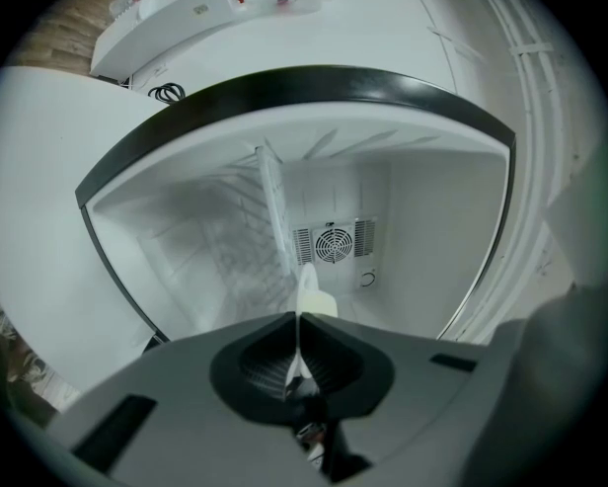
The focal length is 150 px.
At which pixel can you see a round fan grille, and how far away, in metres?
(333, 247), 0.315 metres

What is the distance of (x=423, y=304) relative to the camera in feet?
0.736

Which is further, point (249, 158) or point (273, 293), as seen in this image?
point (273, 293)

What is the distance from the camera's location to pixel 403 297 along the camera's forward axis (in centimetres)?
28.5

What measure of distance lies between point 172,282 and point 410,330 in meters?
0.437

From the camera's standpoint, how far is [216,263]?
278 millimetres

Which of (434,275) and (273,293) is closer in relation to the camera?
(434,275)

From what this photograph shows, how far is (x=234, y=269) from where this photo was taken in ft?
1.079

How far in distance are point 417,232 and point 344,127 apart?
0.797 ft

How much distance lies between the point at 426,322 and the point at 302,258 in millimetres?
284

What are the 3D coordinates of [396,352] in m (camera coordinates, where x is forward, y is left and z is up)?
(0.050, -0.039, -0.046)

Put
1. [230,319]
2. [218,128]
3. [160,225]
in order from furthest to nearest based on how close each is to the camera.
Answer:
[230,319] → [160,225] → [218,128]

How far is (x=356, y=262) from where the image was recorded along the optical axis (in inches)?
13.76

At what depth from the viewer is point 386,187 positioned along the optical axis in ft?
0.889

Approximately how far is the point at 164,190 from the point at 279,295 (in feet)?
1.108

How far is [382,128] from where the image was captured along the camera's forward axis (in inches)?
2.72

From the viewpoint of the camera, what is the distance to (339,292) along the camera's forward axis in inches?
15.40

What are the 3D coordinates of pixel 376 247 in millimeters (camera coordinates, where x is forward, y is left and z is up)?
(333, -171, -10)
